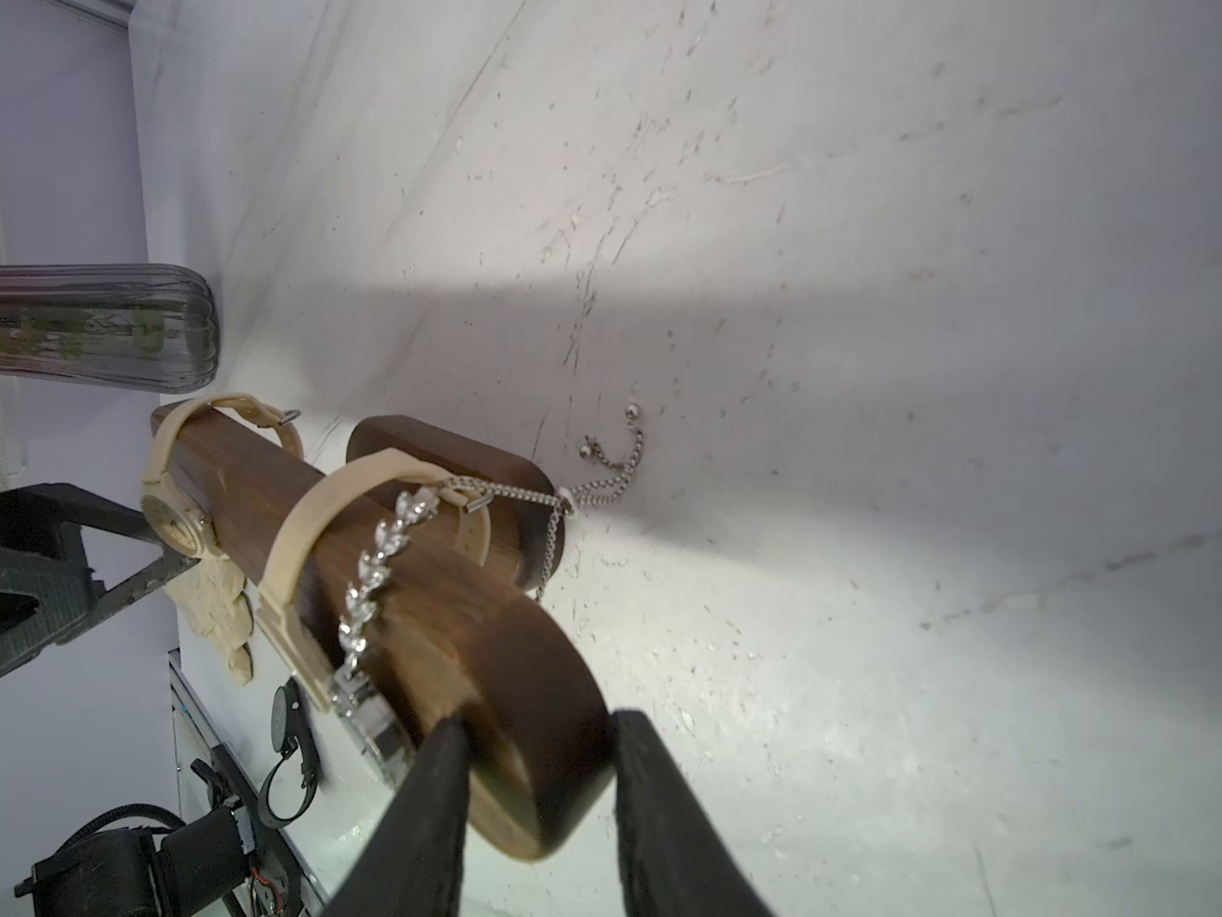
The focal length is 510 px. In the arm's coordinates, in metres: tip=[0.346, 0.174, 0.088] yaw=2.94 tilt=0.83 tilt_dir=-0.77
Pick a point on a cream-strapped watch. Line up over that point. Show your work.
Cream-strapped watch: pixel (174, 510)
Where the gripper would land: (538, 741)
Error right in the picture ≈ -0.184 m
Error up in the picture ≈ 0.021 m
Picture right, in the arm's axes = (cos(yaw), sin(yaw)) = (cos(2.94), sin(2.94)) = (-0.980, 0.200)
Picture up, in the arm's axes = (-sin(yaw), cos(yaw)) = (-0.200, -0.980)
Move = error right * picture right + error up * picture up = -0.184 * (-0.980, 0.200) + 0.021 * (-0.200, -0.980) = (0.176, -0.057) m
New position = tip + move = (0.346, 0.174) + (0.176, -0.057) = (0.522, 0.117) m
Distance to move = sqrt(0.176^2 + (-0.057)^2) = 0.185 m
Lined up before moving (within 0.02 m)? 0.185 >= 0.02, so no
